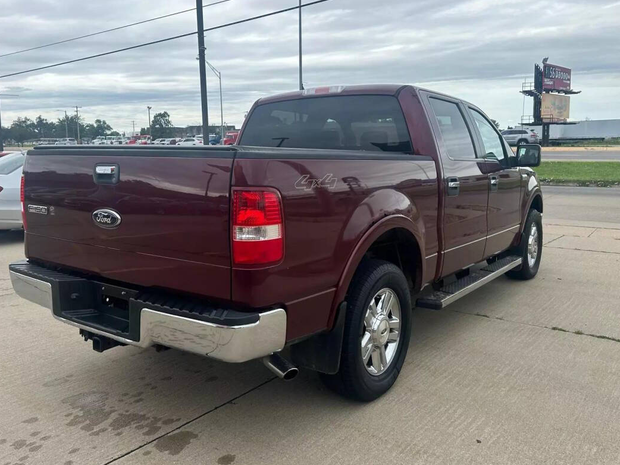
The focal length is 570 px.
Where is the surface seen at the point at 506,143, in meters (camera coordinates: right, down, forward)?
(2.04, -0.94, 6.00)

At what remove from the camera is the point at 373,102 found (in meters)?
4.36

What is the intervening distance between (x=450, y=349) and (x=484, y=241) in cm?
112

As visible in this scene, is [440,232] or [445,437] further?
[440,232]

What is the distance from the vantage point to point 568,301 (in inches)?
223

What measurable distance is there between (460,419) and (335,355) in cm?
83

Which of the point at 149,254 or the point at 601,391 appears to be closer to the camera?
the point at 149,254

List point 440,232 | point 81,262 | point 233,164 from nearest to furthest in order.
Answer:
point 233,164
point 81,262
point 440,232

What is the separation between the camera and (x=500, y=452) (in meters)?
2.98

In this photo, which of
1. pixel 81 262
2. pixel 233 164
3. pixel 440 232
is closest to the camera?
pixel 233 164

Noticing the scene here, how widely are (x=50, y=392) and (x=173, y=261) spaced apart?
1513 mm

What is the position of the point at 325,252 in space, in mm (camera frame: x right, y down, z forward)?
(82, 103, 3010)

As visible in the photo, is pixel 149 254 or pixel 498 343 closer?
pixel 149 254

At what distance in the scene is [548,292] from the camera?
19.8ft

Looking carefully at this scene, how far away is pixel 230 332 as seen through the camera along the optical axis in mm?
2660

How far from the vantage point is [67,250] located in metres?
3.50

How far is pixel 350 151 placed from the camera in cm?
345

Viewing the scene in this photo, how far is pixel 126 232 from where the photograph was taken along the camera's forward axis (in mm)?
3091

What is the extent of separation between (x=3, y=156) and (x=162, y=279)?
8638mm

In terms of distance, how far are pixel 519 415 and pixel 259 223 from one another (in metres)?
1.94

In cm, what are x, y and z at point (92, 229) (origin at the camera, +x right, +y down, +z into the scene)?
(-125, -2, 328)

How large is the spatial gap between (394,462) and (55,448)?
69.1 inches

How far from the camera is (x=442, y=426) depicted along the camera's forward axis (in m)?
3.25
